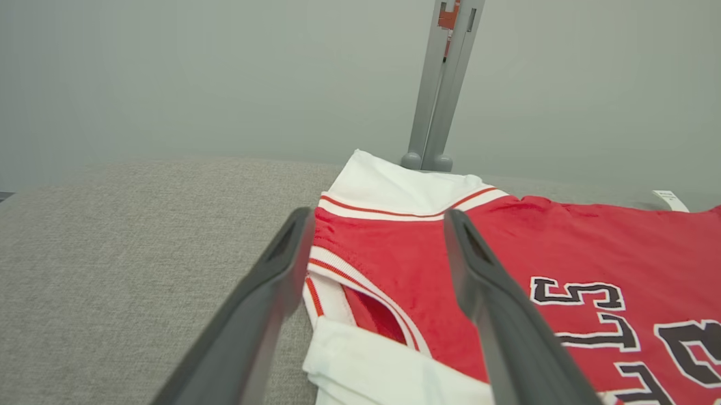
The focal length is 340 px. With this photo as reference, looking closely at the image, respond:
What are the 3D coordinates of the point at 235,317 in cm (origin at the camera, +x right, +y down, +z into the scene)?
(-2.5, 2.3, 6.7)

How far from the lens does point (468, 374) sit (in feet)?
0.524

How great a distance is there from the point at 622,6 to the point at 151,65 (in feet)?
2.554

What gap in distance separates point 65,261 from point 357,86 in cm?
48.1

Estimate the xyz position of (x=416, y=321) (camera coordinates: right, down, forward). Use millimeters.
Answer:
(31, 65, 181)

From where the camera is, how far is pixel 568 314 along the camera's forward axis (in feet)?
0.636

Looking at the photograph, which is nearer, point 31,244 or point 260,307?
point 260,307

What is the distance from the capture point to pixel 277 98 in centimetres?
59.2

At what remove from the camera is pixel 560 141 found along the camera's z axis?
2.092ft

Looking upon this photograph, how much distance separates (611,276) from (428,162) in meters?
0.465

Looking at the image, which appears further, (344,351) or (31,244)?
(31,244)

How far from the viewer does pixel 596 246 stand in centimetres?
25.5

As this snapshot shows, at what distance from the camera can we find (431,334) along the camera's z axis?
0.176 metres

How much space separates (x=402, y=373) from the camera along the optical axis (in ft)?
0.475

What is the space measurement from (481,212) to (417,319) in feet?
0.375

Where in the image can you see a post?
[436,66]

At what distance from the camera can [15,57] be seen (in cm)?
54.3

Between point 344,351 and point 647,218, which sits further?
point 647,218
